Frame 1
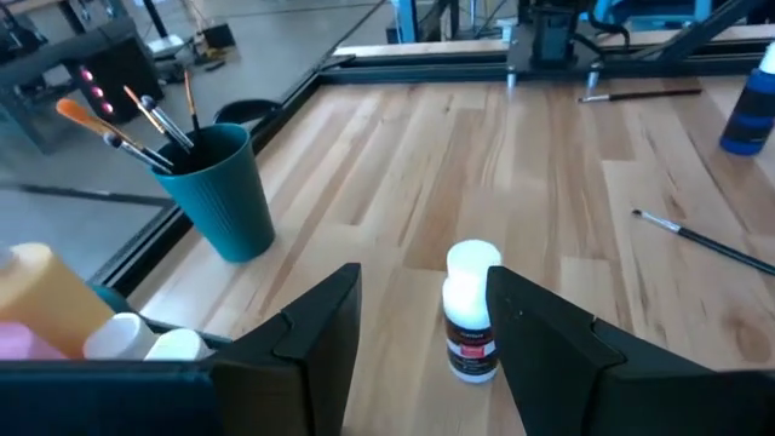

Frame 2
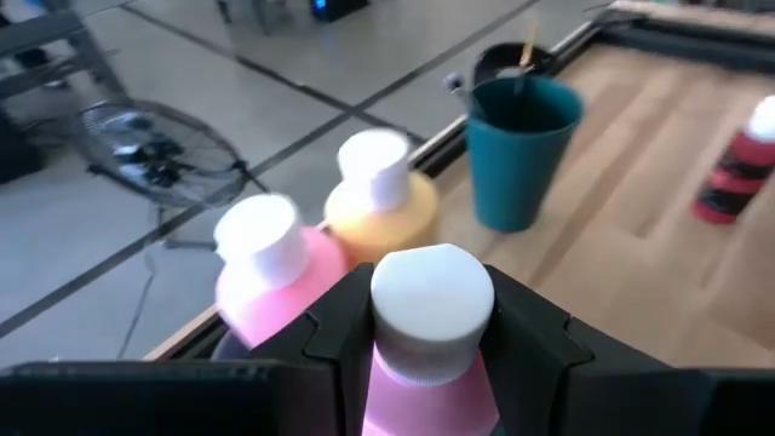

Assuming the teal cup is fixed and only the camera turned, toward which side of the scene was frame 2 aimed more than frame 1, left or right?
Left.

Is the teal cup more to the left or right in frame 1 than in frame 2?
Left.

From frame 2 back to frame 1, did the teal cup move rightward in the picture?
No.

